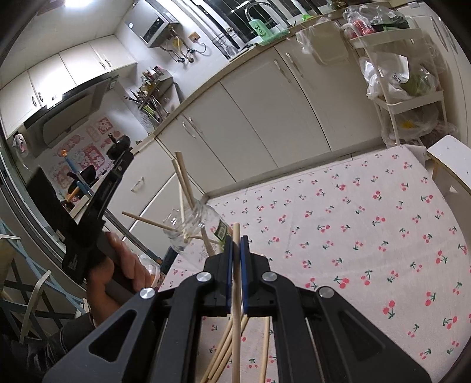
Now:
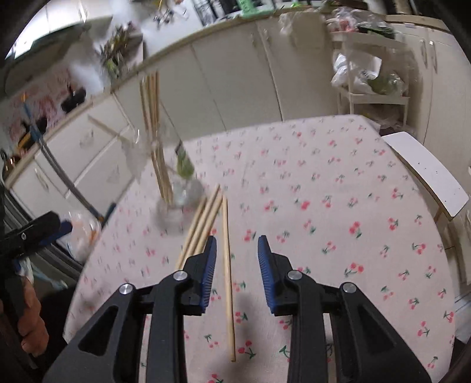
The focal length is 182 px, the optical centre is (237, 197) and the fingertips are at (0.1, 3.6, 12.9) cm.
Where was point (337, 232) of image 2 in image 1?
[372, 313]
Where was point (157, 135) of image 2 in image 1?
[198, 218]
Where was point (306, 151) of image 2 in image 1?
[350, 211]
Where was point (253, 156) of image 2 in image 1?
[297, 219]
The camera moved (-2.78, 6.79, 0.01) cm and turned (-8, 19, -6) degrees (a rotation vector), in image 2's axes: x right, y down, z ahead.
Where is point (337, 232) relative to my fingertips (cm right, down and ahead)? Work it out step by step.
Same point in image 1: (372, 313)
Lens distortion: too large to triangulate
Depth ≈ 15.9 cm
Right of the camera ≈ 10.0 cm
Down from the camera ≈ 3.4 cm
From the fingertips = (right, down, depth) - fingertips = (10.0, 3.4, 15.9) - (0.1, 3.6, 12.9) = (9.9, -0.2, 3.0) cm
Between the fingers? no
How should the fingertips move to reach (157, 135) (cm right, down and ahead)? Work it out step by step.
Same point in image 1: (198, 218)
Lens distortion: too large to triangulate
Depth ≈ 20.0 cm
Right of the camera ≈ -9.9 cm
Down from the camera ≈ -7.6 cm
From the fingertips = (right, down, depth) - fingertips = (-9.9, -7.6, 20.0) - (0.1, 3.6, 12.9) = (-10.0, -11.2, 7.1) cm
Between the fingers? no
